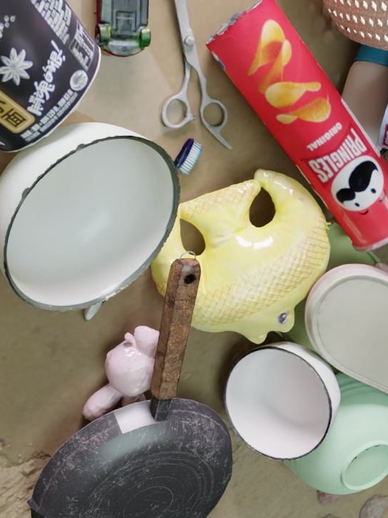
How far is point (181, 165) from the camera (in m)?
0.58
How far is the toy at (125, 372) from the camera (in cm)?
60.9
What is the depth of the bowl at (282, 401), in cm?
66.6
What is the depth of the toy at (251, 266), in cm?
60.7
